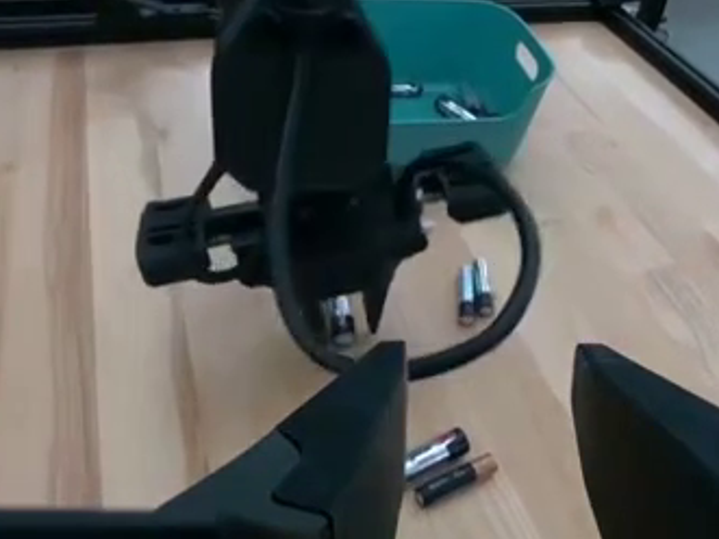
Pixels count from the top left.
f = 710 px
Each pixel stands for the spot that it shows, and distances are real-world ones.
Distance of point <585, 387> relative to point <557, 177>? Answer: Approx. 18.4 in
From the camera, how far is point <64, 29>? Answer: Approx. 24.5 in
Which sits in front relative to the camera, point <489, 27> or point <357, 240>? Answer: Point <357, 240>
How far does point <557, 177> lie from the point of view of this shot? Answer: Approx. 21.2 in
